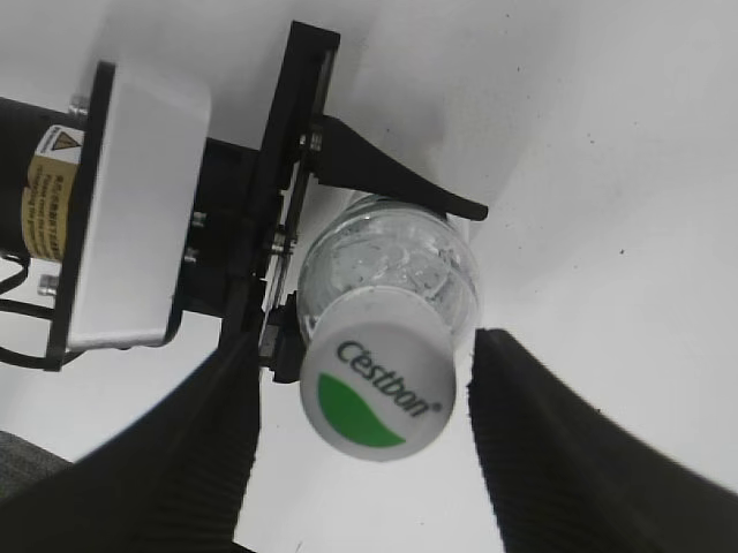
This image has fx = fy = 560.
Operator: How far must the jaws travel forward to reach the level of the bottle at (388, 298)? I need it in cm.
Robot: About 1.2 centimeters, forward only.
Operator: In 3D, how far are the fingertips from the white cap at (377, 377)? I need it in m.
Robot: Approximately 0.003 meters.
